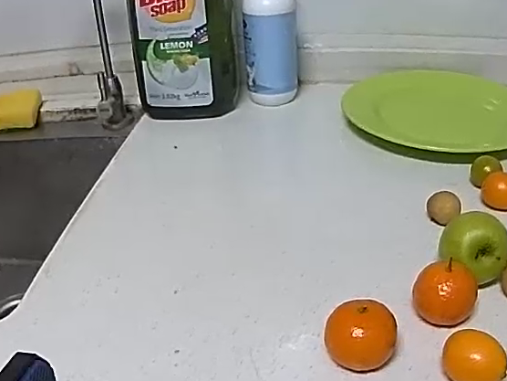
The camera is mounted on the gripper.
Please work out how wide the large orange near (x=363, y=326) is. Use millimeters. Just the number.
41
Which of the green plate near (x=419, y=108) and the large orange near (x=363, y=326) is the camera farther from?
green plate
